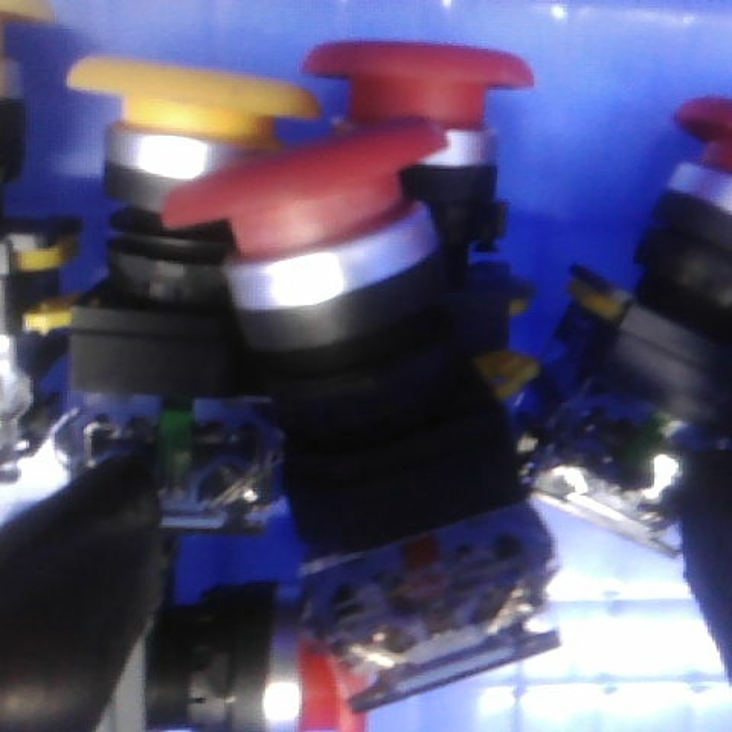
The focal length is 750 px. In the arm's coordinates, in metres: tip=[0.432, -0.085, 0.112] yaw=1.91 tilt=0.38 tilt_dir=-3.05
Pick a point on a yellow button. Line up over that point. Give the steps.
Yellow button: pixel (189, 96)
Going straight down, the gripper lands at: (413, 549)
Offset right in the picture ~ -0.036 m
Offset up in the picture ~ 0.068 m
Picture right, in the arm's axes = (cos(yaw), sin(yaw)) = (cos(1.91), sin(1.91)) = (-0.333, 0.943)
Picture up, in the arm's axes = (-sin(yaw), cos(yaw)) = (-0.943, -0.333)
Move = offset right * picture right + offset up * picture up = -0.036 * (-0.333, 0.943) + 0.068 * (-0.943, -0.333) = (-0.052, -0.057) m
Target = tip + move = (0.432, -0.085) + (-0.052, -0.057) = (0.380, -0.142) m
Distance to move = sqrt((-0.052)**2 + (-0.057)**2) = 0.077 m
Lined up already (within 0.02 m)? 0.077 >= 0.02, so no
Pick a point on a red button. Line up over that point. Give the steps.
Red button: pixel (327, 231)
Going straight down, the gripper lands at: (413, 549)
Offset right in the picture ~ -0.015 m
Offset up in the picture ~ 0.045 m
Picture right, in the arm's axes = (cos(yaw), sin(yaw)) = (cos(1.91), sin(1.91)) = (-0.333, 0.943)
Picture up, in the arm's axes = (-sin(yaw), cos(yaw)) = (-0.943, -0.333)
Move = offset right * picture right + offset up * picture up = -0.015 * (-0.333, 0.943) + 0.045 * (-0.943, -0.333) = (-0.037, -0.029) m
Target = tip + move = (0.432, -0.085) + (-0.037, -0.029) = (0.395, -0.114) m
Distance to move = sqrt((-0.037)**2 + (-0.029)**2) = 0.047 m
Lined up already (within 0.02 m)? 0.047 >= 0.02, so no
